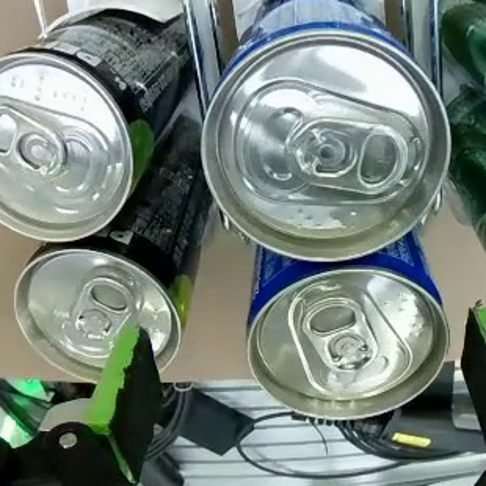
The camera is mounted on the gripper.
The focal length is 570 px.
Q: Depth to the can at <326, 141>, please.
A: 11.4 centimetres
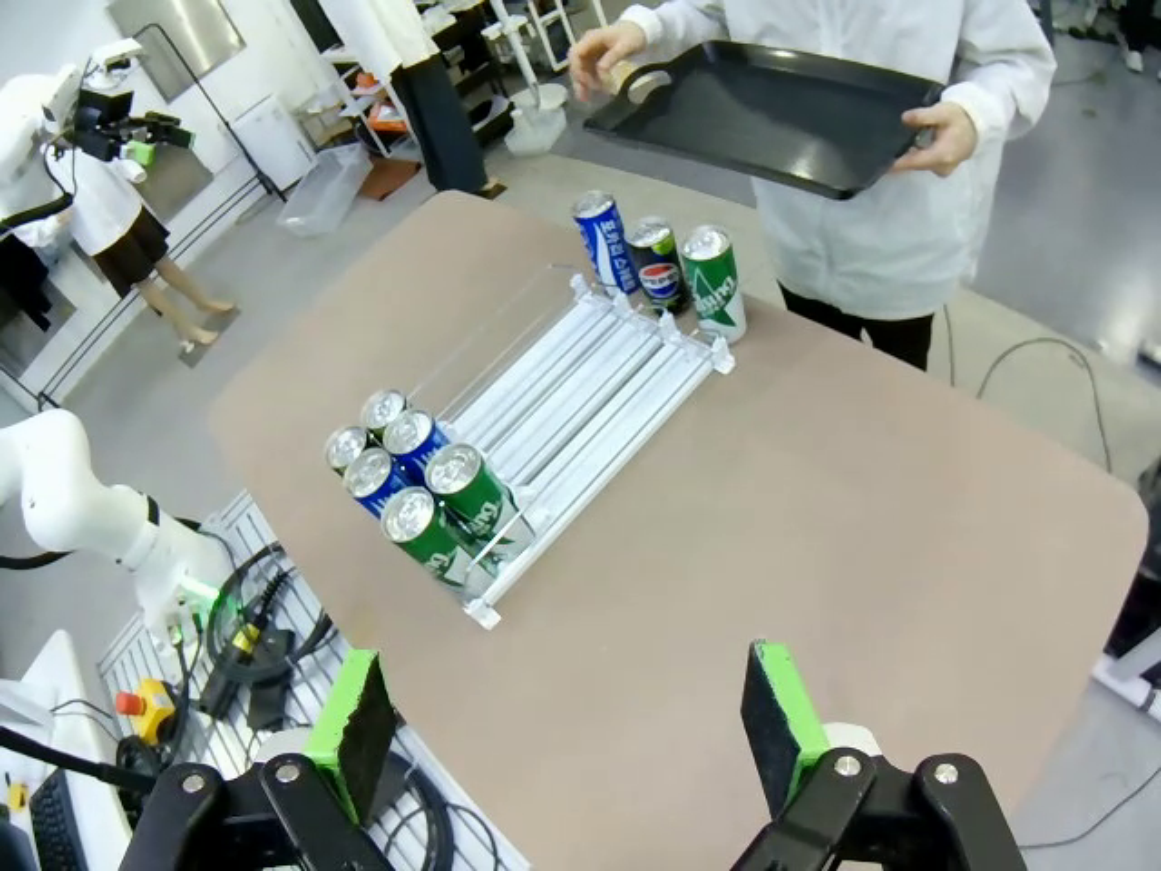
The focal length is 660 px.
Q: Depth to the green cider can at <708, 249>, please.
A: 62.0 centimetres
